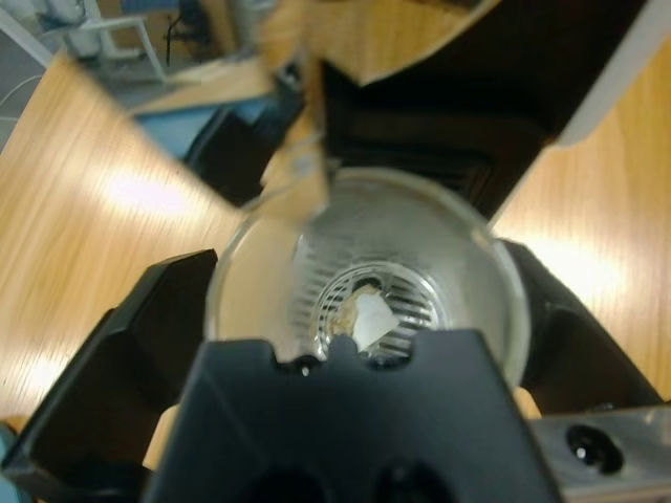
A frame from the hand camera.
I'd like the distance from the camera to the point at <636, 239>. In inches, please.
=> Roughly 6.4 inches.
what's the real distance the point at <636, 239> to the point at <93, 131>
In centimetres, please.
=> Straight line: 39.1 centimetres.
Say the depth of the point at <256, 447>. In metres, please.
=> Its depth is about 0.043 metres.
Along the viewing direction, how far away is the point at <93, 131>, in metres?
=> It's about 0.258 metres away.
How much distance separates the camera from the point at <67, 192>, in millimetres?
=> Around 245 millimetres.
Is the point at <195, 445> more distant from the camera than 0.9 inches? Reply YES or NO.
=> YES
